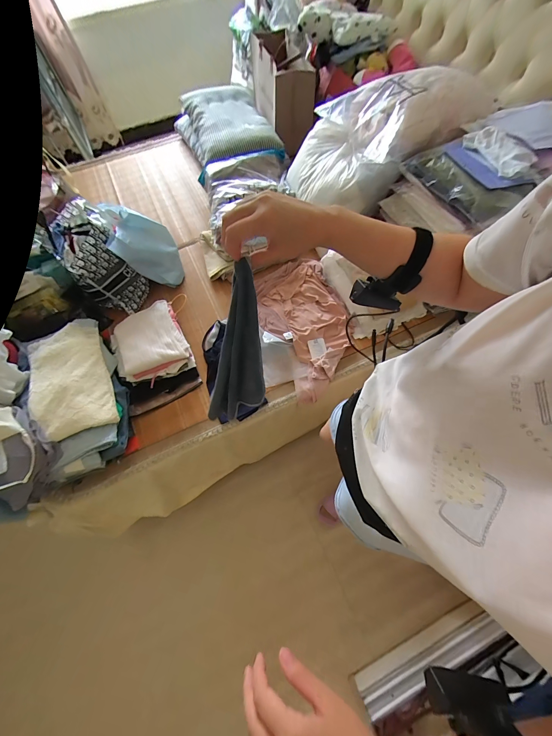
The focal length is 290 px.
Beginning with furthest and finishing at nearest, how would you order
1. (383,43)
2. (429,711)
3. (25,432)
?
(383,43) > (429,711) > (25,432)

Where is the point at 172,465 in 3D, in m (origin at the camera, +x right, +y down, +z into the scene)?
(-0.354, 0.333, 0.973)

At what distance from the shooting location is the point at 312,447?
130.4 centimetres

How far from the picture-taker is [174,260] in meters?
1.237

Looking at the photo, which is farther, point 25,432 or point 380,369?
point 25,432

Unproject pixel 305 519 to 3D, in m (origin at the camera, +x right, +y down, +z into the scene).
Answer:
(0.135, 0.685, 1.291)

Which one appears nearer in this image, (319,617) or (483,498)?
(483,498)

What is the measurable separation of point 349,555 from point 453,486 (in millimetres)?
1184

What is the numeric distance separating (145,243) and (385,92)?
1040 mm

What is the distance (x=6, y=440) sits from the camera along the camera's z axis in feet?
2.534

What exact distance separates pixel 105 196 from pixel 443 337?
72.44 inches

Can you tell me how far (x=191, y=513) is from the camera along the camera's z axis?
127.2 centimetres

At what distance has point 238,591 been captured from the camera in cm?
119.3

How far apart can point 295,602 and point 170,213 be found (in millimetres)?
1903

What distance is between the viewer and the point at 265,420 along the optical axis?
1032 mm

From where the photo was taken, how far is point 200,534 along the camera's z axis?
125.5cm

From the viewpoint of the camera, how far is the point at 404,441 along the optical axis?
361 millimetres

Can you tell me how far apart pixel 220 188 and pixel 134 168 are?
2.549ft

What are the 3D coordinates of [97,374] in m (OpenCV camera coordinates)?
(-0.581, 0.020, 0.929)

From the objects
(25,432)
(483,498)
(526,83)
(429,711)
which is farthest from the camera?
(526,83)

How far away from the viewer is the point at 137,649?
1.126m

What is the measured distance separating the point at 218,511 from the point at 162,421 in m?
0.557

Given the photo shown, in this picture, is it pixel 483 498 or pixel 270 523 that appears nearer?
pixel 483 498
